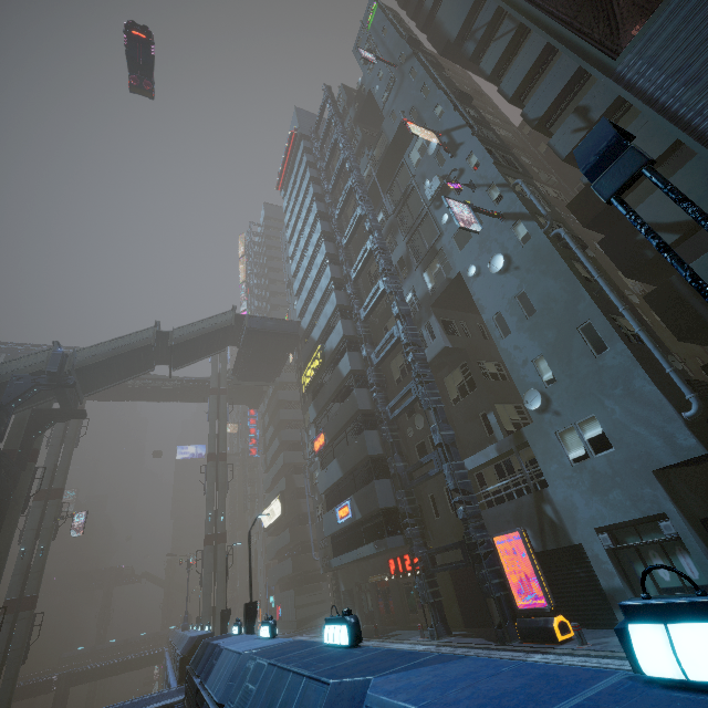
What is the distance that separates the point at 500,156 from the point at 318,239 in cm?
1783

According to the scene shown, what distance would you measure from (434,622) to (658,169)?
20.9 metres

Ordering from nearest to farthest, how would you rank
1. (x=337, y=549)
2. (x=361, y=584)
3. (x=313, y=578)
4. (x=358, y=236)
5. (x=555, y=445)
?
(x=555, y=445), (x=337, y=549), (x=361, y=584), (x=358, y=236), (x=313, y=578)

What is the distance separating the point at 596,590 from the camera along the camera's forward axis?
482 inches

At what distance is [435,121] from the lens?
74.7ft

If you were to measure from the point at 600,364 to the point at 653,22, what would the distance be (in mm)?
10483

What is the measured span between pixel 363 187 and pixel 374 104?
11919 millimetres

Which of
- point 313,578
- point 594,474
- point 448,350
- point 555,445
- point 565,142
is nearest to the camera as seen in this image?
point 594,474

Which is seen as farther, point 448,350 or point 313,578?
point 313,578

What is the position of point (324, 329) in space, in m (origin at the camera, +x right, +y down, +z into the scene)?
(-2.48, -2.10, 29.94)

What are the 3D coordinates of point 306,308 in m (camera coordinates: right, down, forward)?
(-4.73, -4.62, 35.59)

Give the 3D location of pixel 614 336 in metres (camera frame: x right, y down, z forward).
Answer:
(9.02, -0.59, 12.26)

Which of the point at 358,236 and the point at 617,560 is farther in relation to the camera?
the point at 358,236

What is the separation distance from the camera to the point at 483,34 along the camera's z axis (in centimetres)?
2164

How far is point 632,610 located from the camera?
2.34 meters

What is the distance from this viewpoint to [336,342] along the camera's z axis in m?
26.9

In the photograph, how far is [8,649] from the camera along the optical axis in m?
28.3

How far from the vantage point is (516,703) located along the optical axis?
2.38 m

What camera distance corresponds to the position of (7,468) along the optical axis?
79.5 feet

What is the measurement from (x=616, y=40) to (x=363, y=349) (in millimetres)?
31398

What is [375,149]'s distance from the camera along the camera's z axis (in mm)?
30594

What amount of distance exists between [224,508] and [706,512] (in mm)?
40825

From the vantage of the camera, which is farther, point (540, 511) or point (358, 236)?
point (358, 236)
